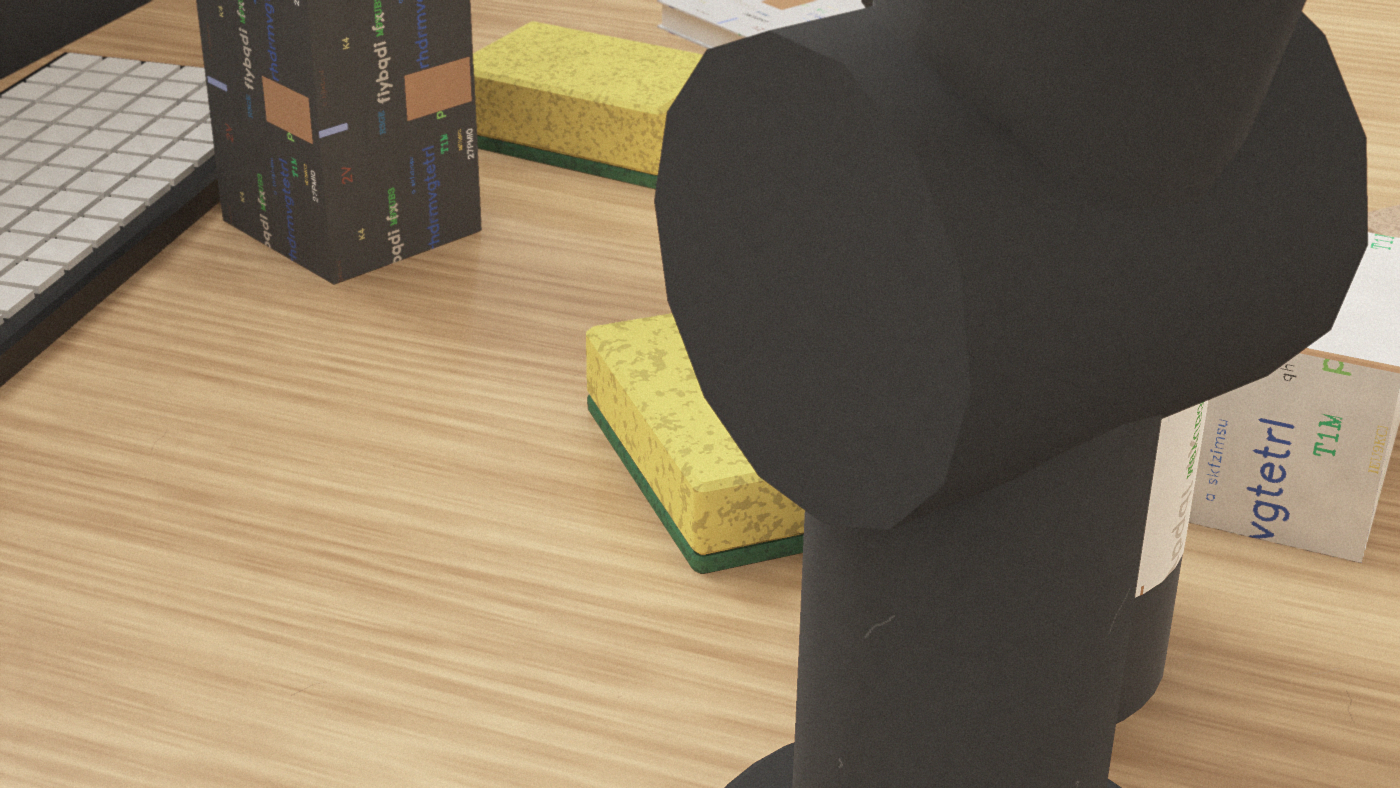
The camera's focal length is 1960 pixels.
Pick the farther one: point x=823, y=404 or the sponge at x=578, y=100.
The sponge at x=578, y=100

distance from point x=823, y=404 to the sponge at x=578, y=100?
About 49.3 centimeters

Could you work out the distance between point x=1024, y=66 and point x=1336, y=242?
About 7.5 centimeters

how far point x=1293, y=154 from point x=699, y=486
About 25.9 centimeters

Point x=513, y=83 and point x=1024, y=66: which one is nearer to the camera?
Point x=1024, y=66

